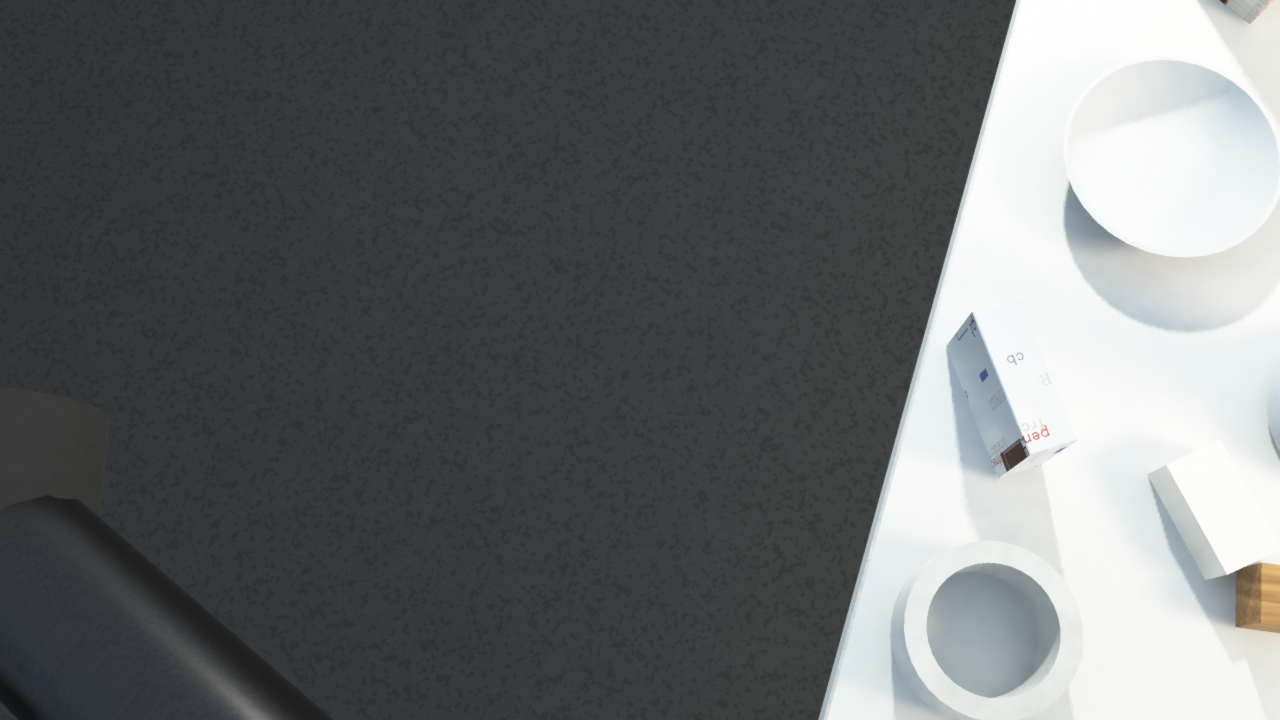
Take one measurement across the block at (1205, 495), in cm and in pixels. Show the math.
Physical size ≈ 7.1 cm
Opposite edges: (1184, 456), (1244, 566)
Size in pixels = √((1244 − 1184)² + (566 − 456)²) = 125 px
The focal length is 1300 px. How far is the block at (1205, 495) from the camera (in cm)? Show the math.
Distance from the camera = focal length × physical size ÷ size in pixels = 1300 × 7.1 ÷ 125 = 73.8 cm
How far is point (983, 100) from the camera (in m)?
1.92
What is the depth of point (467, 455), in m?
1.79
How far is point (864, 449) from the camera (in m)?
1.78
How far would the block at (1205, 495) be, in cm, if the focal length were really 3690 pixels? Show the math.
Distance from the camera = focal length × physical size ÷ size in pixels = 3690 × 7.1 ÷ 125 = 209.6 cm
